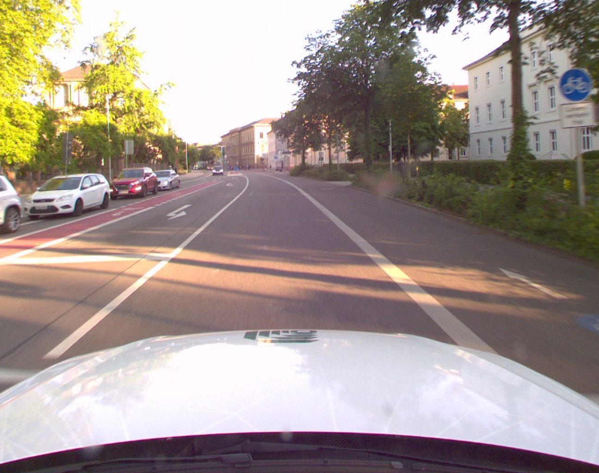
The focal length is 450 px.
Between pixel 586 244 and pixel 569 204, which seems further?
pixel 569 204

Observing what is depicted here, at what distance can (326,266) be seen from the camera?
272 inches

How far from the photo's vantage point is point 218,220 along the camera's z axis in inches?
484

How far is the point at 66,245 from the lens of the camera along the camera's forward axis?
925 centimetres

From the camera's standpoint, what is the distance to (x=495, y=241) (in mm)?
9209

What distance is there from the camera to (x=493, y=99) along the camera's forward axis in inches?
2052

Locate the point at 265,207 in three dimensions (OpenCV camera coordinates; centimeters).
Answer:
(-124, -104, 1581)

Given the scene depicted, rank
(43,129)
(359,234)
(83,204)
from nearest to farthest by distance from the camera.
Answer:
(359,234) → (83,204) → (43,129)

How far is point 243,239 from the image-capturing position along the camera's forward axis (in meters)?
9.26

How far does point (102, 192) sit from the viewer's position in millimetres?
17538

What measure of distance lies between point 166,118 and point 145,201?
44.3 metres

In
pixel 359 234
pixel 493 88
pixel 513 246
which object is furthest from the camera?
pixel 493 88

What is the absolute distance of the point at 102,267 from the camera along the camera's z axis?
692 centimetres

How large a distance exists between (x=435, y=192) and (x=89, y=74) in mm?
49250

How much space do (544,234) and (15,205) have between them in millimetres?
12866

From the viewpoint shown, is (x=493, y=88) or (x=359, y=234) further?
(x=493, y=88)

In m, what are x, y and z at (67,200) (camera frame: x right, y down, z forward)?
(-7.94, -1.20, 14.82)

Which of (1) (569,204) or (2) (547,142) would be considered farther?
(2) (547,142)

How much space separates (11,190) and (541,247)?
508 inches

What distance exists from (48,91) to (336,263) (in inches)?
2424

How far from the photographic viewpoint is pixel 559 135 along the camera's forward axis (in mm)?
40706

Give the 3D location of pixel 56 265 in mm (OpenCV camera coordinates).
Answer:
(-3944, 450, 7198)

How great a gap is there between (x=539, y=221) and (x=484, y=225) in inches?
80.9
